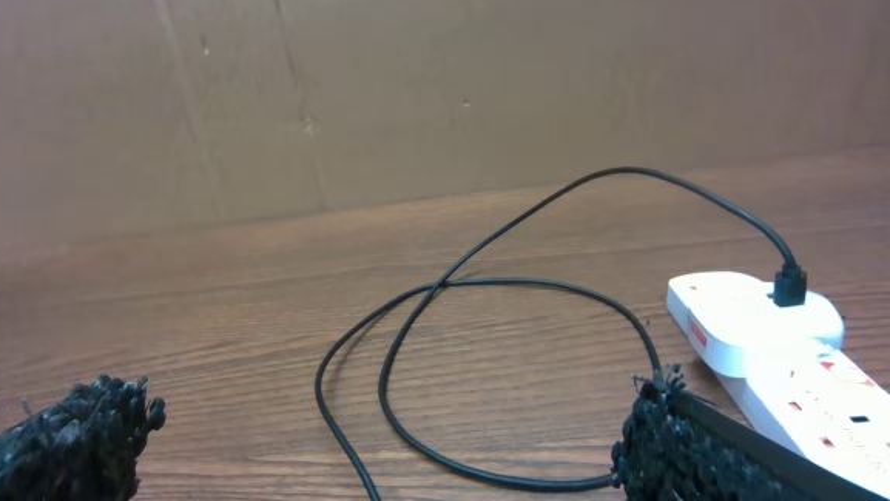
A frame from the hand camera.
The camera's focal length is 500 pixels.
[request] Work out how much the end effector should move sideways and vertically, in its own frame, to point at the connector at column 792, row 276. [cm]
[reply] right by 21.5 cm; down by 6.7 cm
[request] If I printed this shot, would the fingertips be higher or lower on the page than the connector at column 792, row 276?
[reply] lower
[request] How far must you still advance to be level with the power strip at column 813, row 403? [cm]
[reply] 12.4 cm
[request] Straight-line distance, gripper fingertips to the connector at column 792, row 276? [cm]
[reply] 27.6 cm
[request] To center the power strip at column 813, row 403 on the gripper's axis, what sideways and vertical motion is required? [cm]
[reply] right by 21.7 cm; down by 12.1 cm
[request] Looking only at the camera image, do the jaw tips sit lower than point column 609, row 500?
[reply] no
